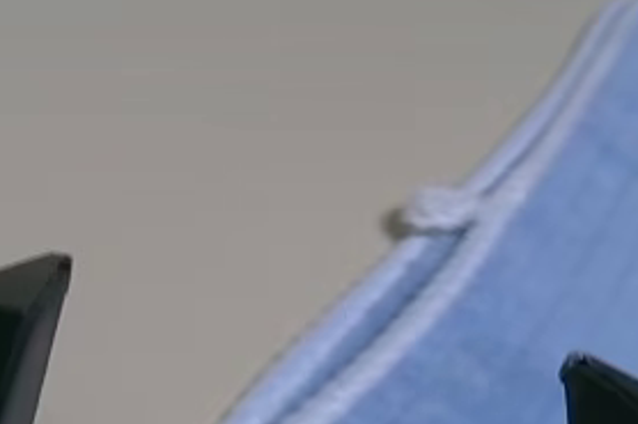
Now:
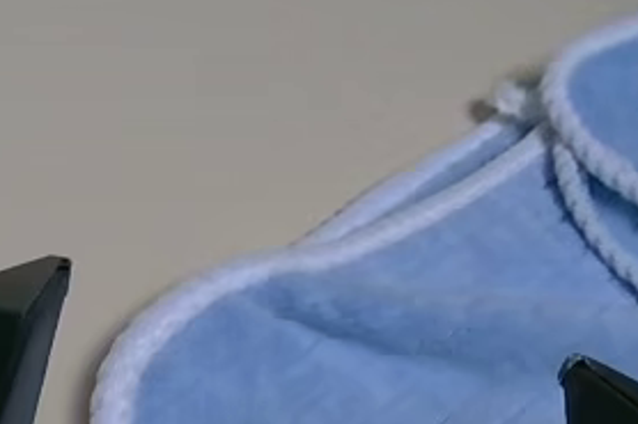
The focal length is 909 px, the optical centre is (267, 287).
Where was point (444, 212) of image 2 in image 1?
[354, 395]
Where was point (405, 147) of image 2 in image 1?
[303, 304]
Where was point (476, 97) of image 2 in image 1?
[392, 207]
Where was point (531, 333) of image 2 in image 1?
out of view
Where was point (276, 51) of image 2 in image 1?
[123, 215]
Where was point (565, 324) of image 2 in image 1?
out of view
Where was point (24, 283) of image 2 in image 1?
on the gripper
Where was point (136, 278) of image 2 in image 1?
out of view
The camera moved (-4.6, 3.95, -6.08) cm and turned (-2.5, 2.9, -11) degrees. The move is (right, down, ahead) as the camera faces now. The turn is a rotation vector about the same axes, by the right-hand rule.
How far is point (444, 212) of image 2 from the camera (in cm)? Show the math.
Match in image 1: (354, 395)
Lens distortion: small
Without the rotation = (354, 395) rotated by (2.5, -2.9, 11) degrees = (290, 365)
Parallax in x = 290 − 444 = -154 px
Pixels from centre = 290 − 267 = 23 px
Depth = (focal length × move right − pixels from centre × move ahead) ÷ parallax = (909 × (-4.6) − 23 × (-6.08)) ÷ (-154) = (-4181.4 − (-139.84)) ÷ (-154) = -4041.56 ÷ (-154) = 26.2 cm
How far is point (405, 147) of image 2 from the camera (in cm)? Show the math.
Match in image 1: (303, 304)
Lens distortion: small
Without the rotation = (303, 304) rotated by (2.5, -2.9, 11) degrees = (257, 267)
Parallax in x = 257 − 405 = -148 px
Pixels from centre = 257 − 267 = -10 px
Depth = (focal length × move right − pixels from centre × move ahead) ÷ parallax = (909 × (-4.6) − (-10) × (-6.08)) ÷ (-148) = (-4181.4 − 60.8) ÷ (-148) = -4242.2 ÷ (-148) = 28.7 cm
